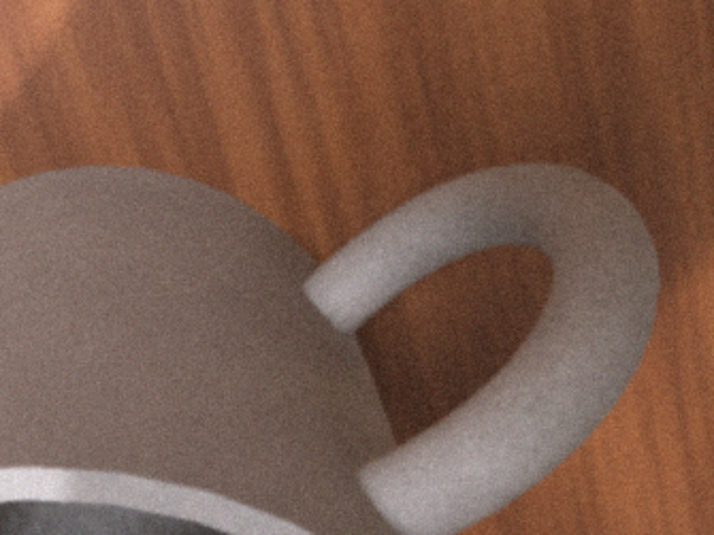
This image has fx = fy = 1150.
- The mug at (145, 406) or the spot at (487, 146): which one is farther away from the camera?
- the spot at (487, 146)
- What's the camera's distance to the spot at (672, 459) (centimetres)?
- 20.9 cm
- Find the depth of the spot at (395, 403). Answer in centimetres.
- 19.8 cm
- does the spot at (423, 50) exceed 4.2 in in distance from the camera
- yes
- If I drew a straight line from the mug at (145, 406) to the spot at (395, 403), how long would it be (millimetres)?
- 100 mm
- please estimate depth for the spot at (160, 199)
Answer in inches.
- 6.5 in
